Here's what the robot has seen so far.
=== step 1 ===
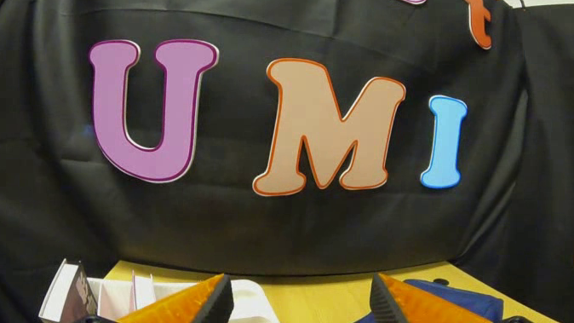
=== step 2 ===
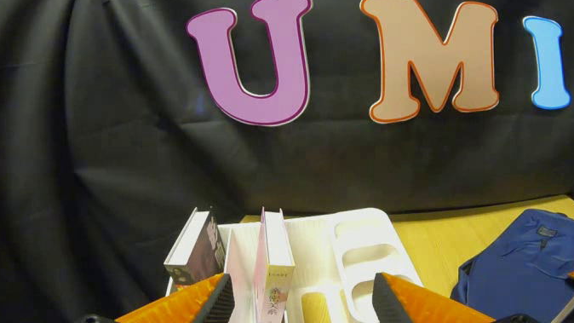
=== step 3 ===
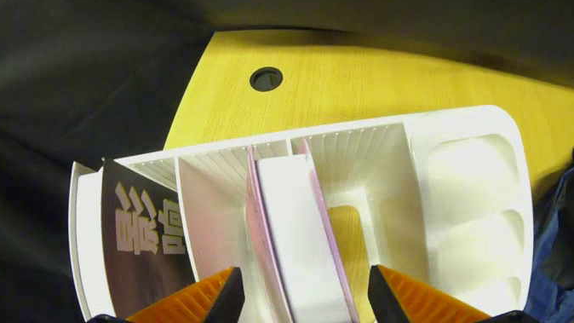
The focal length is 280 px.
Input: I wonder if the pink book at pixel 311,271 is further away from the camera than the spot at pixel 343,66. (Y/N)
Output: N.
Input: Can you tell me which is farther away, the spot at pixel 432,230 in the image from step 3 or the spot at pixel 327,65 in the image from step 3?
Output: The spot at pixel 327,65 in the image from step 3.
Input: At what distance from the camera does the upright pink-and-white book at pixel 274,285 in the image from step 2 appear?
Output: 27.1 centimetres.
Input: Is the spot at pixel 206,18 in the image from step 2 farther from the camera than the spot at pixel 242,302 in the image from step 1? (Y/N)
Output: Y.
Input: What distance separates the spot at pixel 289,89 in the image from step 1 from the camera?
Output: 48.6 centimetres.
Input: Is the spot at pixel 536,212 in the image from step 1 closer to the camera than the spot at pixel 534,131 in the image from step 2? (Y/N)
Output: N.
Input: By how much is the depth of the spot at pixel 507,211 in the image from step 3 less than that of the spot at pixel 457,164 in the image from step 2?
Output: 36.5 centimetres.
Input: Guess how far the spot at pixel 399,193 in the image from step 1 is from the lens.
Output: 56.1 centimetres.
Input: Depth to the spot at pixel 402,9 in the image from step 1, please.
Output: 48.8 centimetres.
